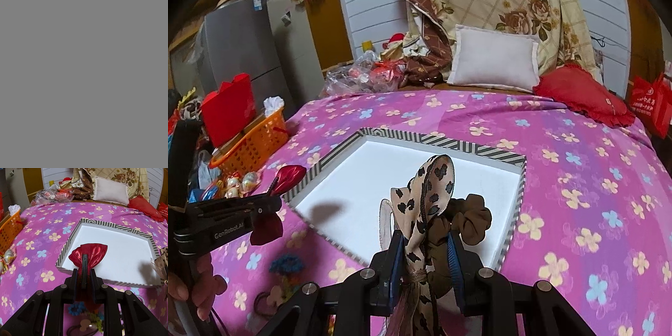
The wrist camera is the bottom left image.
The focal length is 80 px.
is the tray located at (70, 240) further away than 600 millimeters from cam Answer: no
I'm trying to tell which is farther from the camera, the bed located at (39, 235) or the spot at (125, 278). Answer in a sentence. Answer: Of the bed located at (39, 235) and the spot at (125, 278), the more distant from the viewpoint is the bed located at (39, 235).
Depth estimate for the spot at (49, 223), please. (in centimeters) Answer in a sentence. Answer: The depth of the spot at (49, 223) is 36.5 centimeters.
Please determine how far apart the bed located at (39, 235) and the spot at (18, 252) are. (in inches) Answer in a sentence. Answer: distance from the bed located at (39, 235) to the spot at (18, 252) is roughly 4.9 inches
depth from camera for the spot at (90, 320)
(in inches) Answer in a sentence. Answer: The depth of the spot at (90, 320) is 5.2 inches.
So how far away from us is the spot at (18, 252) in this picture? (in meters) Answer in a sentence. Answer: The camera is separated from the spot at (18, 252) by 0.250 meters.
